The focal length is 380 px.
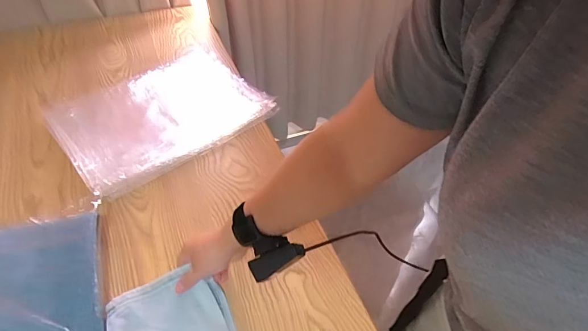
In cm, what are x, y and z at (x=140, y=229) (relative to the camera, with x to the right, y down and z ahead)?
(-25.7, 10.7, 64.0)

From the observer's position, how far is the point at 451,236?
0.242 meters

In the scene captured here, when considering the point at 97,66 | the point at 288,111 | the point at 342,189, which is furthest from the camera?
the point at 288,111

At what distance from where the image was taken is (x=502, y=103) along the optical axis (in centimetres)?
19.7

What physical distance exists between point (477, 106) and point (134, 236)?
569 mm

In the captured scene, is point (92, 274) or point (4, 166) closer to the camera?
point (92, 274)

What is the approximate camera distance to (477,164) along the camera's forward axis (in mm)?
219

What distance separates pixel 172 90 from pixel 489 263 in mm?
797

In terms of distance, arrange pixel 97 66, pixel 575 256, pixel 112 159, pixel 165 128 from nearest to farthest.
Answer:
1. pixel 575 256
2. pixel 112 159
3. pixel 165 128
4. pixel 97 66

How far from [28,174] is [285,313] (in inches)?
21.23

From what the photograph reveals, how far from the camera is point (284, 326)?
1.780 feet

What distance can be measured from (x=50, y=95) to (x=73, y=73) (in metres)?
0.076

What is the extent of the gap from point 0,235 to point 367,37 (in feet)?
5.200

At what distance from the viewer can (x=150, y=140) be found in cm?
74.7

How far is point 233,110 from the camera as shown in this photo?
0.851m

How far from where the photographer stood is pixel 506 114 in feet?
0.645

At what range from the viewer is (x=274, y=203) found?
1.441 ft

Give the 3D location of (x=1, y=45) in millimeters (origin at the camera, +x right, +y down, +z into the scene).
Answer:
(-737, -302, 966)

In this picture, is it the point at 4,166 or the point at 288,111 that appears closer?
the point at 4,166

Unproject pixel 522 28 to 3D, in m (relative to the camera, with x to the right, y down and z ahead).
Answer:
(0.111, -0.067, 0.186)

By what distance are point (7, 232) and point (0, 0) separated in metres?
0.783

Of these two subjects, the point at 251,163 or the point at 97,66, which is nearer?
the point at 251,163

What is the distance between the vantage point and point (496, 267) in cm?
21.1
